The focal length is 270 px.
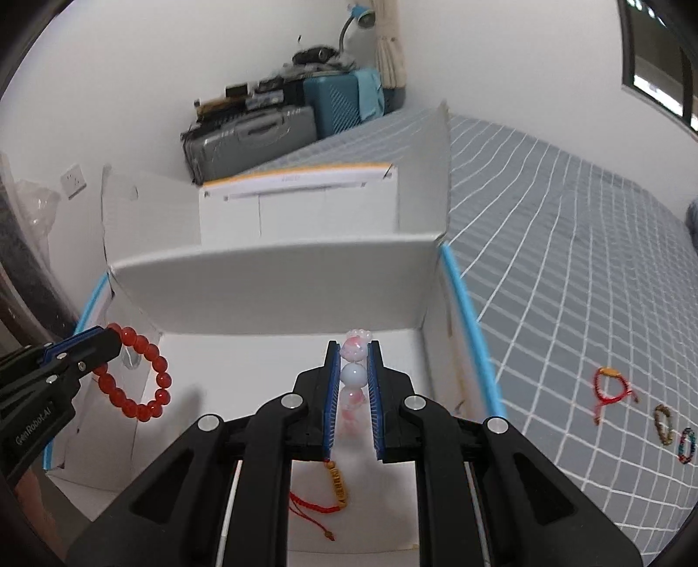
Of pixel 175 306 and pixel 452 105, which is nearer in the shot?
pixel 175 306

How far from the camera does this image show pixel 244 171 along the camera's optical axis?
72.8 cm

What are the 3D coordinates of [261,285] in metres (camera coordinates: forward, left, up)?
(0.223, 0.082, -0.001)

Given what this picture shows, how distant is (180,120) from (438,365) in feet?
3.423

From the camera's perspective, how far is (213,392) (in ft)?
0.757

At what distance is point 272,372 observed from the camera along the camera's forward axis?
0.814ft

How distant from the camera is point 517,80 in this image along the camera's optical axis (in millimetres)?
671

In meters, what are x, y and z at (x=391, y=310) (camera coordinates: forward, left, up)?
(0.253, -0.033, -0.025)

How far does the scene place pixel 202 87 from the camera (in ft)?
2.123

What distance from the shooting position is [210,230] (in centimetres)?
40.7

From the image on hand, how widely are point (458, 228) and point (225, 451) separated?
45.5cm

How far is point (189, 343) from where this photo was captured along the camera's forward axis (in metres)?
0.270

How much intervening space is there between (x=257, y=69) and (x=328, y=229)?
0.900 metres

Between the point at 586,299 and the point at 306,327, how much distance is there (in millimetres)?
409

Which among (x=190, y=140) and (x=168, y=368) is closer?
(x=168, y=368)

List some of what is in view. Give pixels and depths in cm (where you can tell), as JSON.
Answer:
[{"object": "red cord bracelet", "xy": [323, 502]}, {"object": "box", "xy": [279, 279], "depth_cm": 21.8}, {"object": "grey checked bed", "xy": [567, 262], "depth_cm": 36.8}]

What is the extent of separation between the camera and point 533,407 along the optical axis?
0.203m

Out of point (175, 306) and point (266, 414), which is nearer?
point (266, 414)
